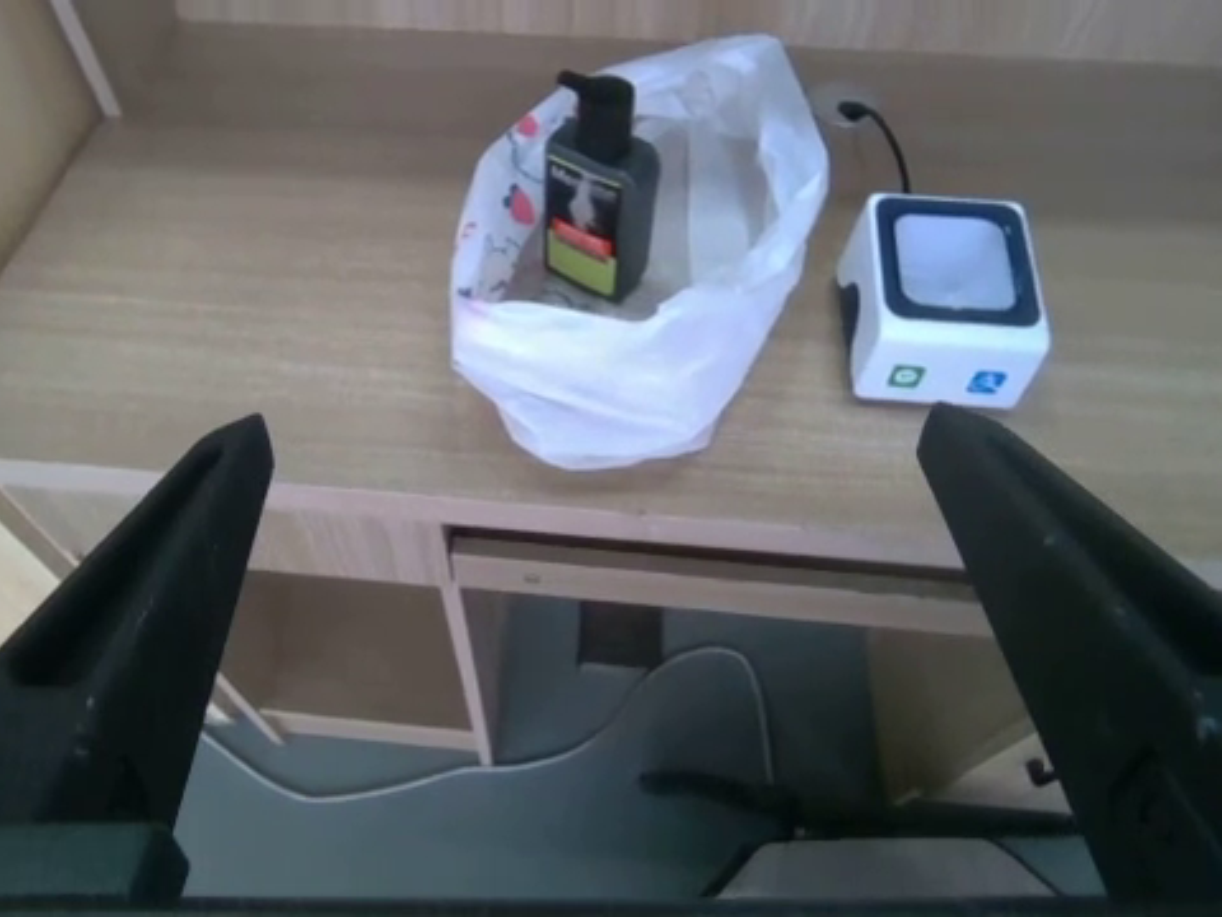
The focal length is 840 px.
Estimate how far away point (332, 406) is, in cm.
49.0
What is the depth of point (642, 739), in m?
1.074
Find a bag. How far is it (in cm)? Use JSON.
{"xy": [607, 380], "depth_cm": 41.4}
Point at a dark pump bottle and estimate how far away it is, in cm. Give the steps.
Position in the image: (602, 177)
Opposite edges: (588, 288), (611, 78)
Apparent size = √((611 - 588)² + (288 - 78)²) = 211 px
Actual size ≈ 12.7 cm
Distance from the camera = focal length · actual size / apparent size = 840 · 12.7 / 211 = 50.6 cm
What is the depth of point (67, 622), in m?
0.088
